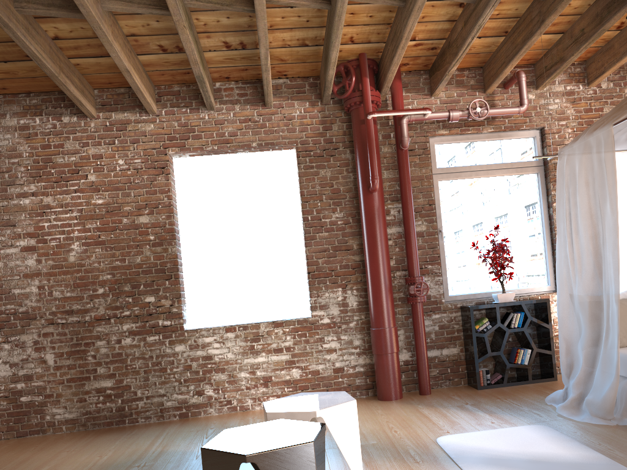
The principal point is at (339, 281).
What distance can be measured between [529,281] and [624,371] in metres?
2.09

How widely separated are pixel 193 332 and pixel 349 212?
2009mm

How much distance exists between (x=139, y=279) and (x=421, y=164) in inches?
123

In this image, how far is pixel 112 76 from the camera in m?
5.16

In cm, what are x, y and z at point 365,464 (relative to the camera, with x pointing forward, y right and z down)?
(351, 17, 119)

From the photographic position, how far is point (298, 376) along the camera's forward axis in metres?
5.55

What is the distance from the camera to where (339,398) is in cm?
330

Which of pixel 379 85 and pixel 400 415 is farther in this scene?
pixel 379 85

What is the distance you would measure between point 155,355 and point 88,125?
7.87 ft

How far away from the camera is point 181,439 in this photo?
4.62 m

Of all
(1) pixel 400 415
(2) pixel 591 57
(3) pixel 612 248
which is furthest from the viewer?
(2) pixel 591 57

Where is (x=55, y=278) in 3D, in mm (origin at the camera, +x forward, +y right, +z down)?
(5330, -2813, -35)

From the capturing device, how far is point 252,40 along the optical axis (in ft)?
15.6

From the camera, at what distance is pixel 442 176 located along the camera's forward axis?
5.82m

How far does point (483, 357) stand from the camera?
544 centimetres

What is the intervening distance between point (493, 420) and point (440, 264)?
194cm

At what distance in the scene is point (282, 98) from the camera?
5.59 m

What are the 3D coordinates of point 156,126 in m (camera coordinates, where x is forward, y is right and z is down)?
(5.46, -1.87, -1.57)

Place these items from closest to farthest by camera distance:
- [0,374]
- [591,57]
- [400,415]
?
1. [400,415]
2. [0,374]
3. [591,57]

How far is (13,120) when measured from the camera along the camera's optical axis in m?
5.32

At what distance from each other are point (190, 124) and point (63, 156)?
4.19 ft

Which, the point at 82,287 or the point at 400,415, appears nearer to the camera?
the point at 400,415
